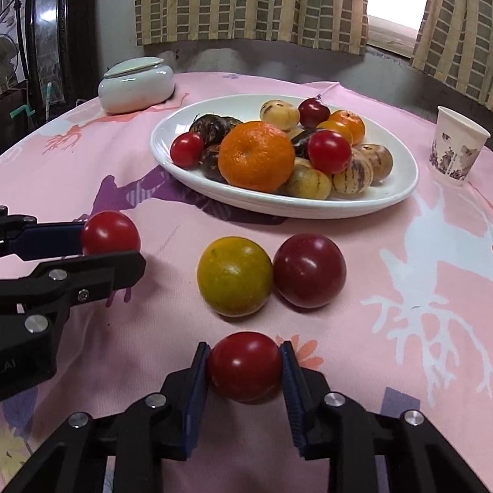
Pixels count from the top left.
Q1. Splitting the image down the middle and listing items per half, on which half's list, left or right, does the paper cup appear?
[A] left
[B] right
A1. B

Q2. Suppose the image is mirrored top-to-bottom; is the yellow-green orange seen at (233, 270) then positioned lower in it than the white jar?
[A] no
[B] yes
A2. A

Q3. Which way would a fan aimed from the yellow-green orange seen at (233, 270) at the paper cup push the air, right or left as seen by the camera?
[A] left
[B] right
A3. B

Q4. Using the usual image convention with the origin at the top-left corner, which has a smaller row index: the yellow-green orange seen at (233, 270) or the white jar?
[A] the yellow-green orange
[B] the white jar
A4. B

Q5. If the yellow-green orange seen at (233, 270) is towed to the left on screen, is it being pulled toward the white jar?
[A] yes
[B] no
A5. A

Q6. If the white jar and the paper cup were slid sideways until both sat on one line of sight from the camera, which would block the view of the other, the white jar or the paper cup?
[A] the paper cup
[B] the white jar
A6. A

